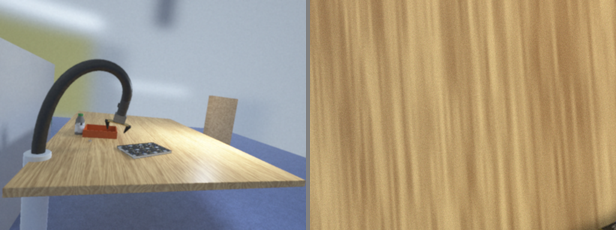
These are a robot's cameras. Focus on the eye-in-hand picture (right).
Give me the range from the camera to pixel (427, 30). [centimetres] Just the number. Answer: 19.9
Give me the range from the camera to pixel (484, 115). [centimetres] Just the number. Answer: 19.3
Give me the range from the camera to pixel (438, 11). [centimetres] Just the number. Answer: 19.8
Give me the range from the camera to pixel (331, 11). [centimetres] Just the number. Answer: 20.5
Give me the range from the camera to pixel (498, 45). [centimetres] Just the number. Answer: 19.4
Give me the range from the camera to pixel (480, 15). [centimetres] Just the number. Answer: 19.6
